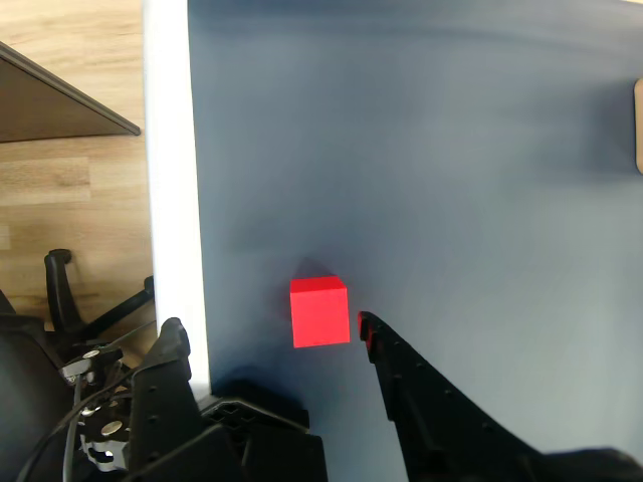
[request] How far does the camera sit from point (295,371) in centimetres?
[reply] about 21.7 cm
[request] Of point (185,309) and the cube at (318,312), which one is farther from the camera?
[reply] point (185,309)
[request] What's the z-distance of point (189,228) from the camera in centimetres?
[reply] about 20.5 cm
[request] How far apart are point (303,390) and the cube at (318,312) in real space, point to point in centimetres?
[reply] about 7.4 cm
[request] Give the depth of point (313,398) relative to the camera. [centimetres]
[reply] about 21.9 cm
[request] What is the distance between the camera and point (196,22) in centimetres?
[reply] about 19.5 cm
[request] distance from point (208,376) to point (295,371) in centimetres?
[reply] about 4.3 cm
[request] I want to know how far point (189,228) is from point (185,309). [centimetres]
[reply] about 3.9 cm
